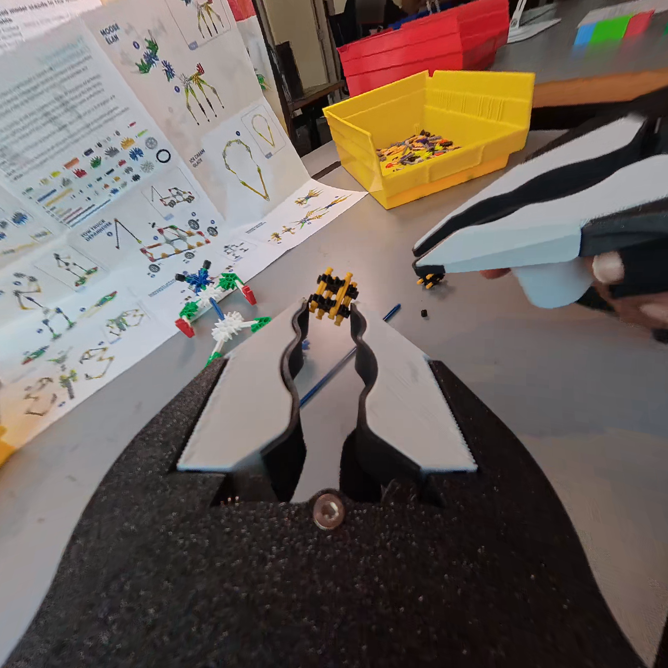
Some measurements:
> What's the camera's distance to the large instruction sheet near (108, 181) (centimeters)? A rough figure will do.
37 centimeters.
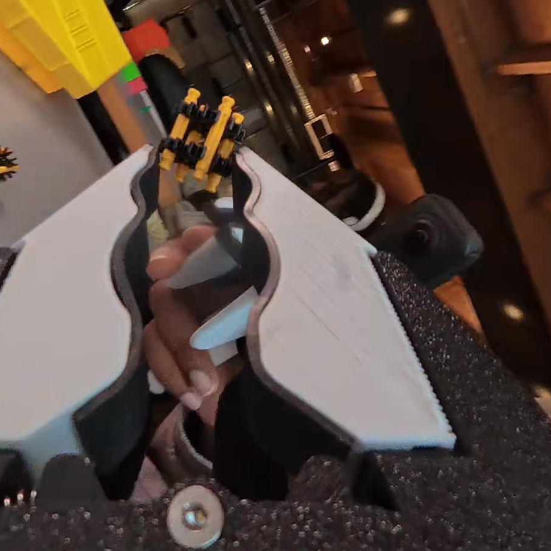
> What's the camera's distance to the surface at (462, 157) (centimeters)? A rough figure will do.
444 centimeters.
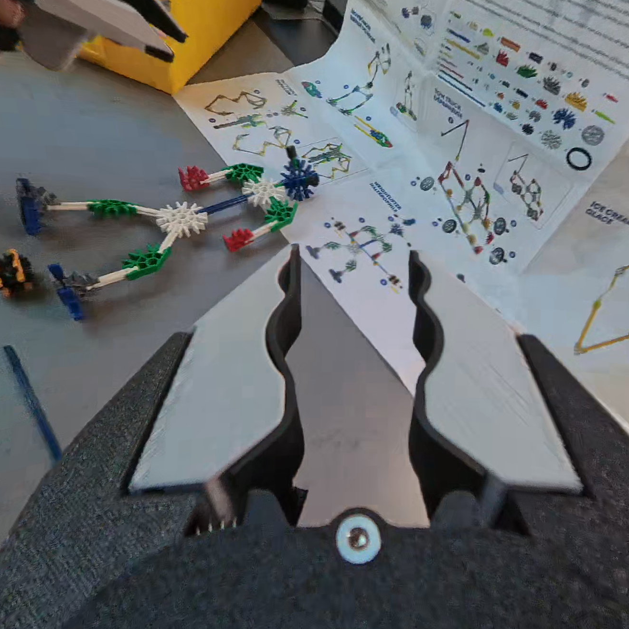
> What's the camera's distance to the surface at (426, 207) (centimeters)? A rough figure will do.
40 centimeters.
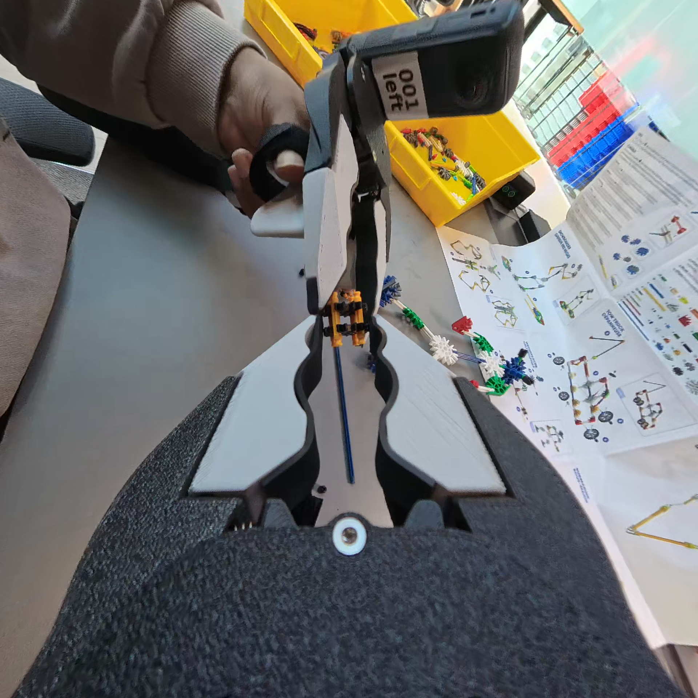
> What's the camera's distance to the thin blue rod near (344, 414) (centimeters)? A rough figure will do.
25 centimeters.
